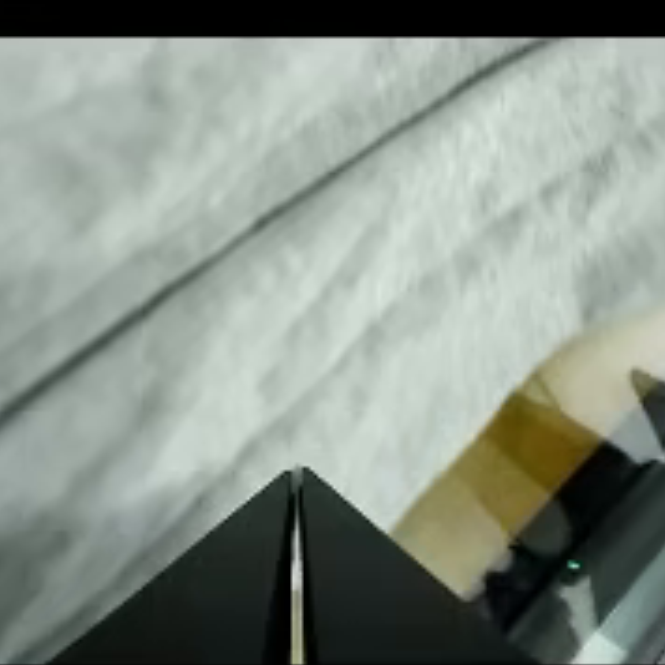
The depth of point x=588, y=577 is 39.7 centimetres.
The straight-line distance between point x=562, y=599 and point x=610, y=636 is 5.7 centimetres.
Point x=636, y=622 has a depth from the camera of 44.1 centimetres.
In this image, the depth of point x=610, y=636 is roughly 42.5 centimetres.
Relative to the camera, point x=648, y=536 sits at a depth of 42.4 centimetres.
Point x=562, y=599 sits 38.8 centimetres from the camera.
